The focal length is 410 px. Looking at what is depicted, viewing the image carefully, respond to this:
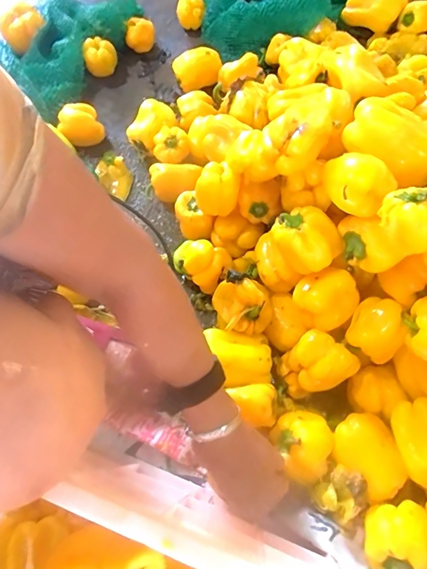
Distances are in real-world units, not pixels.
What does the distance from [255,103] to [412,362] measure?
457 millimetres

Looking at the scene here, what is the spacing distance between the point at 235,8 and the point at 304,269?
619 millimetres

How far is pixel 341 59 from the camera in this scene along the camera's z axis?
0.624 m

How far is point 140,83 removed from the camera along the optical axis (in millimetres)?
864

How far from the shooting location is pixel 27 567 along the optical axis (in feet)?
1.217

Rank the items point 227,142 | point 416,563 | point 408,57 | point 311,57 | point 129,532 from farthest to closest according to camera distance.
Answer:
point 408,57, point 311,57, point 227,142, point 416,563, point 129,532

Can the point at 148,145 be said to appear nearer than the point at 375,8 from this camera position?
Yes

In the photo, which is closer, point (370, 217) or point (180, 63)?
point (370, 217)

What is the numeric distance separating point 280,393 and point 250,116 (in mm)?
428

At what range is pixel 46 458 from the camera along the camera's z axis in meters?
0.191

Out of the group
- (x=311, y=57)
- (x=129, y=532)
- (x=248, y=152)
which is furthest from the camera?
(x=311, y=57)

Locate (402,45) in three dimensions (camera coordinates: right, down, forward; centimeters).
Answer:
(38.3, -48.5, 83.5)

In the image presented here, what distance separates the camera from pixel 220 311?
598 millimetres

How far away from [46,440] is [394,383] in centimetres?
46.3

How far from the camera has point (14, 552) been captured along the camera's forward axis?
382mm

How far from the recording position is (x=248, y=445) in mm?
470

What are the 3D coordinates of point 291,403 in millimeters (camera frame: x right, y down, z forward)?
(110, 168, 582)

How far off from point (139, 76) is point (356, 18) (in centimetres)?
47.4

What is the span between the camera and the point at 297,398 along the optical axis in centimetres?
57.0

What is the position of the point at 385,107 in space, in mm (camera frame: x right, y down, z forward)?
(224, -230, 536)

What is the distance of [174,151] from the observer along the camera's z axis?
69.9 cm

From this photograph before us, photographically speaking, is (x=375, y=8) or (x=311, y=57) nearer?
(x=311, y=57)

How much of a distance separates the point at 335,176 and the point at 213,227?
0.222 metres
